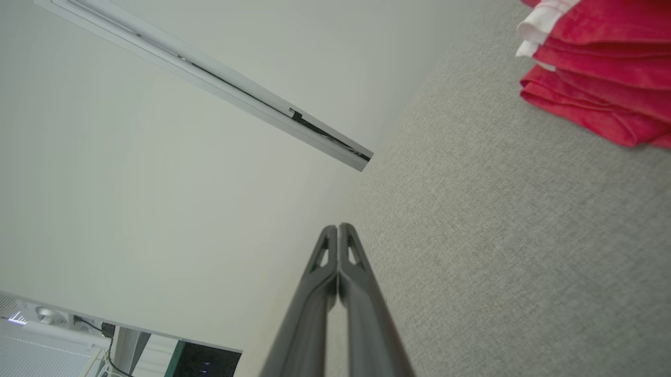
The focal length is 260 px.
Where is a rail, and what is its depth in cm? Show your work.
Location: (209, 84)
Opposite edges: (199, 86), (213, 59)
Apparent size = √((213 − 199)² + (86 − 59)²) = 30 px
Physical size ≈ 7.1 cm
Distance from the camera = focal length × physical size / apparent size = 260 × 7.1 / 30 = 61.5 cm
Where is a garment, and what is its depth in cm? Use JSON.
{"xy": [596, 83], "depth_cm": 13.0}
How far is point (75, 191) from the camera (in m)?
0.69
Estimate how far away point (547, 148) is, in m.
0.16
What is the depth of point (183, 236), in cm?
79.2
